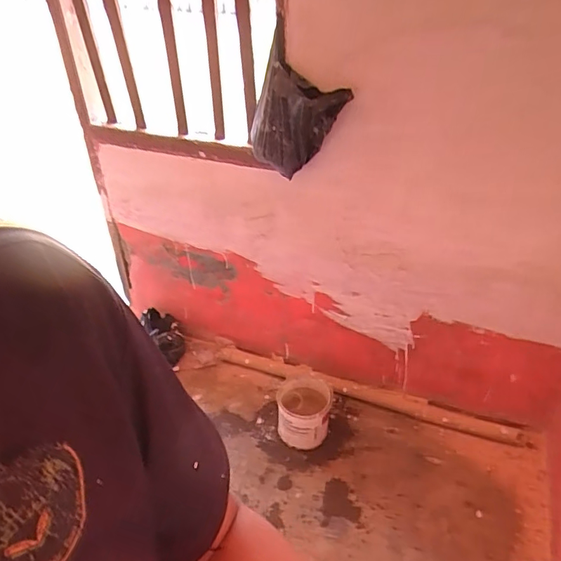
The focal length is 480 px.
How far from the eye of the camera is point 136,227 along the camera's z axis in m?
1.79

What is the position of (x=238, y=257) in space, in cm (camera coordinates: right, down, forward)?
(-15.2, -8.5, 173.6)

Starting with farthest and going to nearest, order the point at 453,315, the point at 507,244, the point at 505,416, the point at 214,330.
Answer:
the point at 214,330 → the point at 505,416 → the point at 453,315 → the point at 507,244

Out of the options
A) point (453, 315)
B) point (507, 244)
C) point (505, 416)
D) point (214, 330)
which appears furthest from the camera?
point (214, 330)

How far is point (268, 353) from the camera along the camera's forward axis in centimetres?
199.1

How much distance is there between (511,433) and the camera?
1.74m

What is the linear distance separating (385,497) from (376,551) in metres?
0.18

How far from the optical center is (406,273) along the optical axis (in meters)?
1.55

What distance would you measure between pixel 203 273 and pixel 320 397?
647 millimetres

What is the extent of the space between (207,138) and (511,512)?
1547 mm

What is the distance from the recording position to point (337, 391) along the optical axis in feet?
6.17

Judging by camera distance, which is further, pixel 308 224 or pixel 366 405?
pixel 366 405

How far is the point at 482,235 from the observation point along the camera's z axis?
1.42 metres

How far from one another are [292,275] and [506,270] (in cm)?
69.4

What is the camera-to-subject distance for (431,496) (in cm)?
158.2

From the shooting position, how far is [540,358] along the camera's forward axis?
1.56 metres

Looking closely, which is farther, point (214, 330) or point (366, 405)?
point (214, 330)

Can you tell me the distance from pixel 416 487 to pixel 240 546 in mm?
1452

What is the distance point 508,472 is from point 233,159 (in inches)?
55.47

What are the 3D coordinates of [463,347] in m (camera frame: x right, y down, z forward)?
(0.637, 0.233, 1.655)

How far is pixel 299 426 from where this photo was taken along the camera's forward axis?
5.319 feet

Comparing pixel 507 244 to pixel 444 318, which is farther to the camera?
pixel 444 318

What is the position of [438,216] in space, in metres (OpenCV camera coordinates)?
(0.457, -0.184, 1.373)
